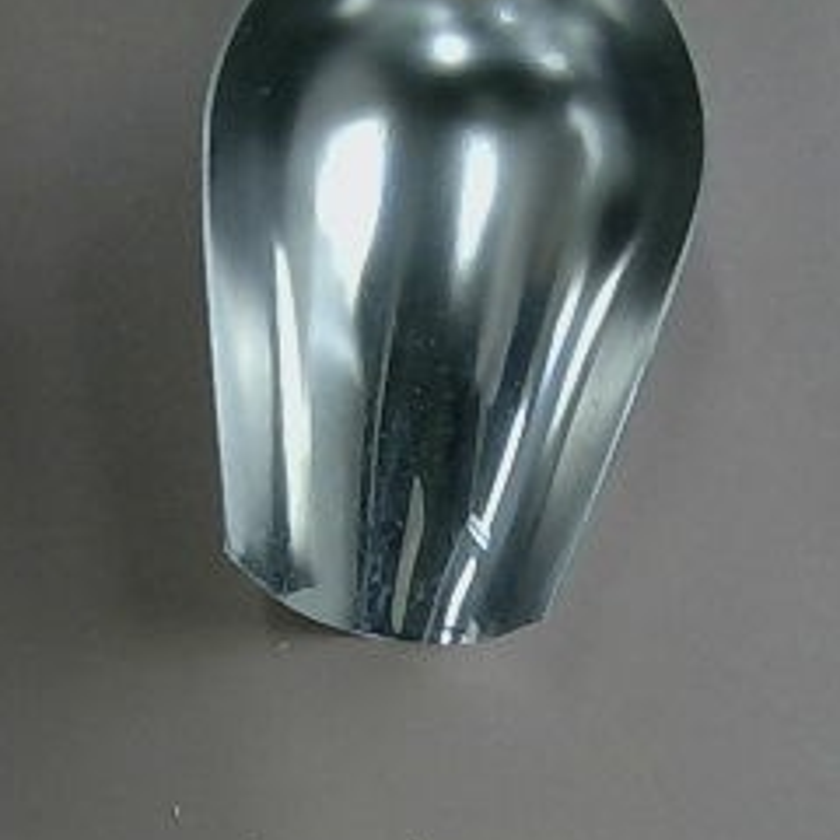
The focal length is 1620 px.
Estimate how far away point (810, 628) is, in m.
0.351
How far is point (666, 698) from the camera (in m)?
0.353
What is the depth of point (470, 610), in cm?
34.1
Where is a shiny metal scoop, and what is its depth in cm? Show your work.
Position in the image: (456, 110)
Edge pixels: (208, 232), (687, 232)
Apparent size = 687 - 208 = 479 px
Physical size ≈ 9.4 cm
Distance = focal length × physical size / apparent size = 1620 × 9.4 / 479 = 31.8 cm
